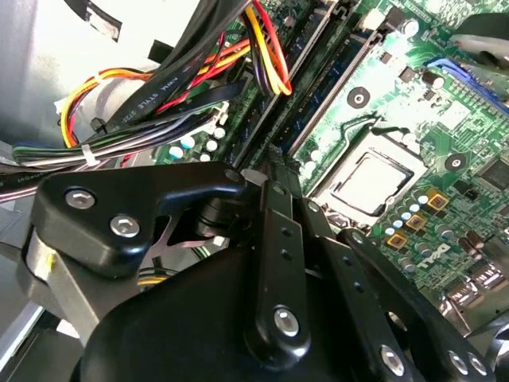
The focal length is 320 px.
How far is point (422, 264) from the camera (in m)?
0.231
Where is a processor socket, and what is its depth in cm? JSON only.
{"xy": [377, 170], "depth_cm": 18.4}
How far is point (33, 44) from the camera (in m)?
0.174
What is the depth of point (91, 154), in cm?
11.2
